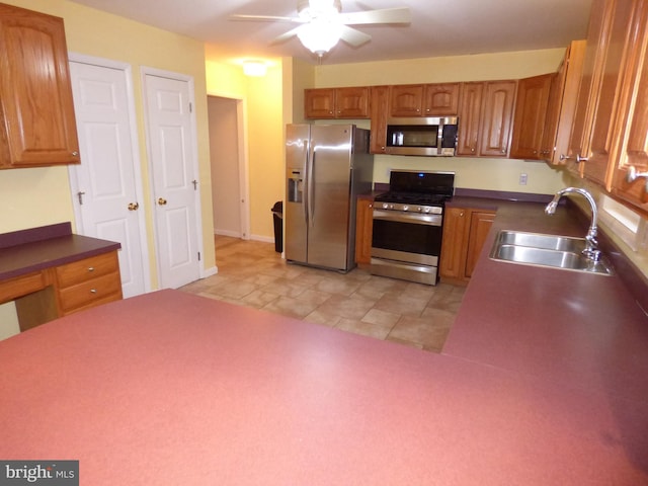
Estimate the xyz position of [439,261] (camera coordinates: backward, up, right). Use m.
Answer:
(-4.17, -0.20, 1.25)

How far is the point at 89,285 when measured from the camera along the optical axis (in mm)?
2410

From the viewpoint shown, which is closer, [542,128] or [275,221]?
[542,128]

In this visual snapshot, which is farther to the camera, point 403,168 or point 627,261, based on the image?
point 403,168

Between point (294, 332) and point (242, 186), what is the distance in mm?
4901

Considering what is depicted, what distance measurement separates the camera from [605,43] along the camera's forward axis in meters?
1.33

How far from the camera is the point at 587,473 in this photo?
71cm

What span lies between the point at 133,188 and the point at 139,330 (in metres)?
2.57

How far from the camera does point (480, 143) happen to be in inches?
159

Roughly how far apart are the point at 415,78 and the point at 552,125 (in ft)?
6.46

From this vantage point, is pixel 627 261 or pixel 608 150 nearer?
pixel 608 150

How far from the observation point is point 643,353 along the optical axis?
45.0 inches

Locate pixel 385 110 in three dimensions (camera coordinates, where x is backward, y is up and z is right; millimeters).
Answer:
(-4371, 1496, 694)

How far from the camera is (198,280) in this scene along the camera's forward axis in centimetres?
425

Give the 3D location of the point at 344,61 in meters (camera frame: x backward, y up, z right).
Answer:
(-4.54, 2.14, 0.24)

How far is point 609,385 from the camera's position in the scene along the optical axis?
3.23 ft

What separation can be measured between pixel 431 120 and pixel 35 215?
363 centimetres

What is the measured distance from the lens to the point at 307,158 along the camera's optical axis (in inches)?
172

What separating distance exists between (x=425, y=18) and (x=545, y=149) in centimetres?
140

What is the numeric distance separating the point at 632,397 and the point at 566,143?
169 cm

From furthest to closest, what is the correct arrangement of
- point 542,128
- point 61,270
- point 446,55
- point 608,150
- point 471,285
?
1. point 446,55
2. point 542,128
3. point 61,270
4. point 471,285
5. point 608,150

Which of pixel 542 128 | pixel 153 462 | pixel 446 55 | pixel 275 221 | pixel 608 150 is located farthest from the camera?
pixel 275 221

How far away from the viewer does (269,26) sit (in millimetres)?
3316
